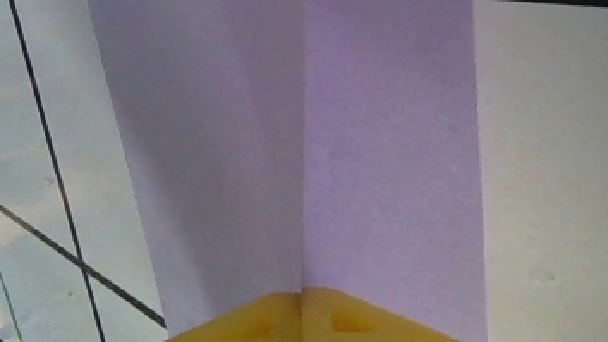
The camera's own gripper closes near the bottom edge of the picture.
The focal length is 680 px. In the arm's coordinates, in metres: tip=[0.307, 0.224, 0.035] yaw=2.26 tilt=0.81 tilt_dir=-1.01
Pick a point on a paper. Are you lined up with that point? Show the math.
Paper: at (251, 2)
Spot straight below the gripper: (395, 260)
Error right in the picture: about -0.029 m
Error up in the picture: about 0.038 m
Picture right, in the arm's axes = (cos(yaw), sin(yaw)) = (cos(2.26), sin(2.26)) = (-0.636, 0.772)
Picture up, in the arm's axes = (-sin(yaw), cos(yaw)) = (-0.772, -0.636)
Move = error right * picture right + error up * picture up = -0.029 * (-0.636, 0.772) + 0.038 * (-0.772, -0.636) = (-0.011, -0.047) m
Target = tip + move = (0.307, 0.224) + (-0.011, -0.047) = (0.296, 0.177) m
Length of the move = sqrt((-0.011)^2 + (-0.047)^2) = 0.048 m
Lined up (within 0.02 m)? 0.048 >= 0.02, so no
